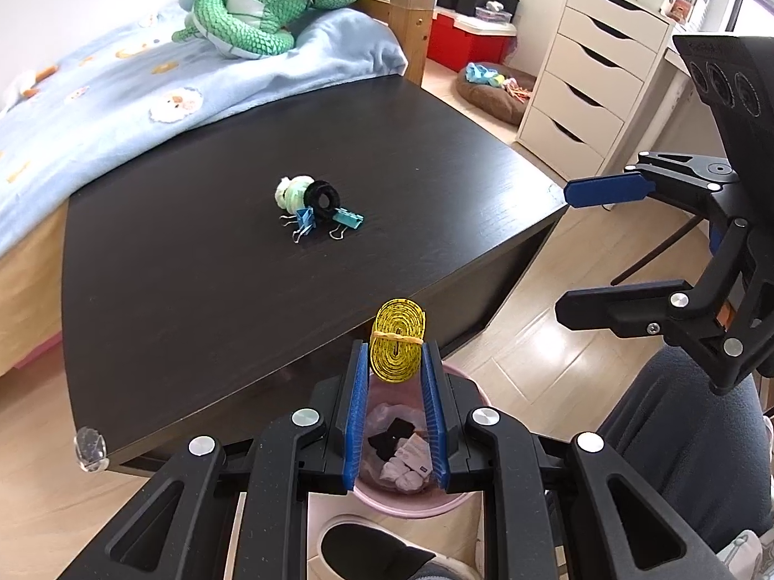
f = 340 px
Prompt: From the viewpoint of someone facing the lens, which side is the yellow coiled tape roll at x=398, y=348 on when compared to the white drawer chest at x=590, y=83, left or right?
Response: right

Prompt: In the camera image, is it false that the white drawer chest at x=590, y=83 isn't on the yellow coiled tape roll at x=398, y=348's left?
Response: no

Prompt: Sorting objects by depth in ascending order, with depth measured from the camera, which comes last, the white drawer chest at x=590, y=83 or the yellow coiled tape roll at x=398, y=348?
Response: the white drawer chest

Prompt: Suppose a lens blur is added that grows stronger with distance from the camera. Which of the yellow coiled tape roll at x=398, y=348 or the white drawer chest at x=590, y=83 would be less blurred?
Response: the yellow coiled tape roll

